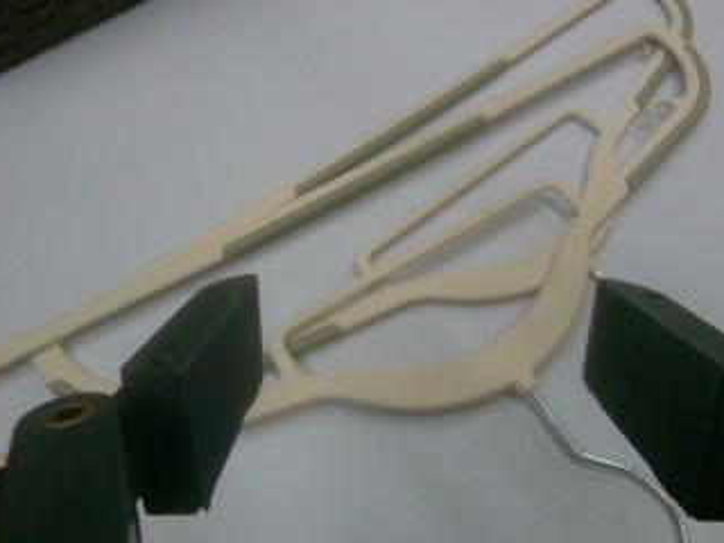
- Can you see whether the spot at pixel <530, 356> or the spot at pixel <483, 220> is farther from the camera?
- The spot at pixel <483, 220>.
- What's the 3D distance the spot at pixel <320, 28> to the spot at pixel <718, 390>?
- 0.321m.
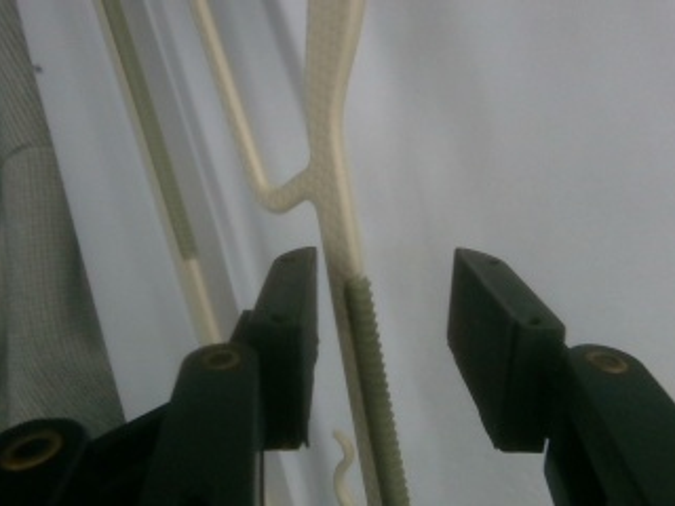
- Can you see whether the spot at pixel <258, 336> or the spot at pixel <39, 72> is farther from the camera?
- The spot at pixel <39, 72>.
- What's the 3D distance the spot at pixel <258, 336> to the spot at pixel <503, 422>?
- 0.041m.
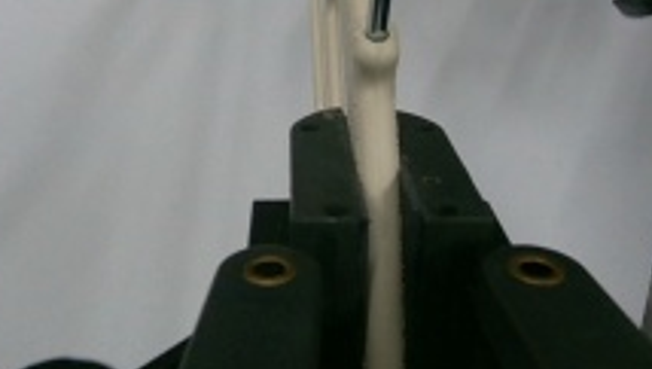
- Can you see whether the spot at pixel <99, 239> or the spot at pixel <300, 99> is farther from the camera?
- The spot at pixel <300, 99>.
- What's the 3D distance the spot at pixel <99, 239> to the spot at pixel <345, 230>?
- 0.220m.
